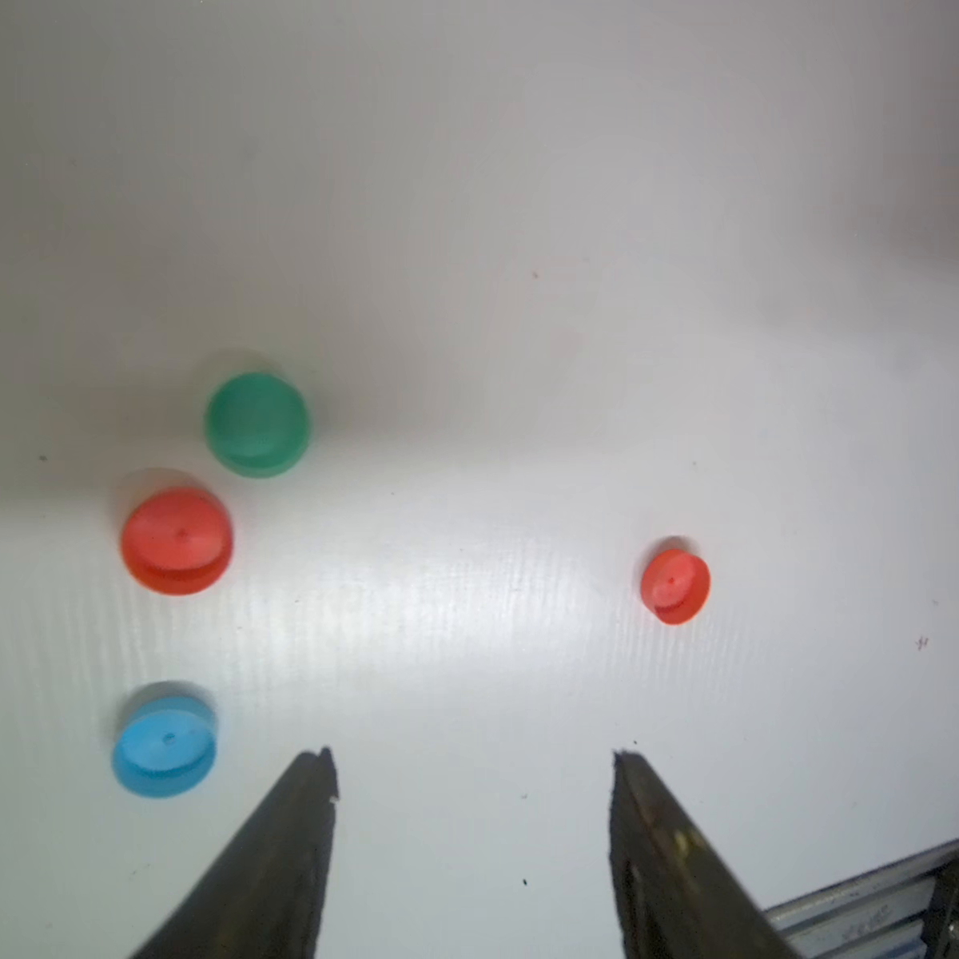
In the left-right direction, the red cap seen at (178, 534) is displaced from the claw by 3.1 inches left.
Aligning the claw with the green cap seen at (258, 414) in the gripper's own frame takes 2.2 inches left and 1.5 inches up.
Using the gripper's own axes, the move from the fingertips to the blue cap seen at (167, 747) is 3.4 inches left, 1.9 inches down and 1.7 inches forward.
